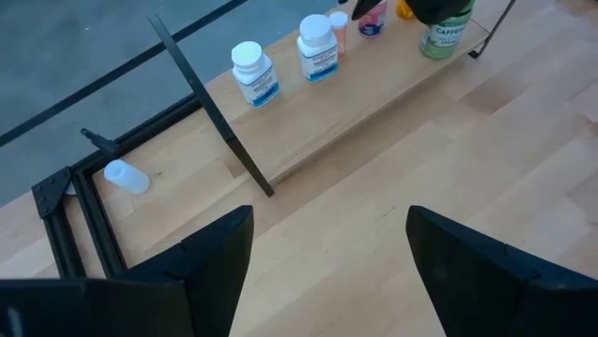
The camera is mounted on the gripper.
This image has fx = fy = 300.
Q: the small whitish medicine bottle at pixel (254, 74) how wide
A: Approximately 4.9cm.
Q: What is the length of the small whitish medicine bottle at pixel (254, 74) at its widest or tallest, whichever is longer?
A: Approximately 8.7cm.
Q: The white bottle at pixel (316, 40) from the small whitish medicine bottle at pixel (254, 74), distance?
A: Approximately 8.8cm.
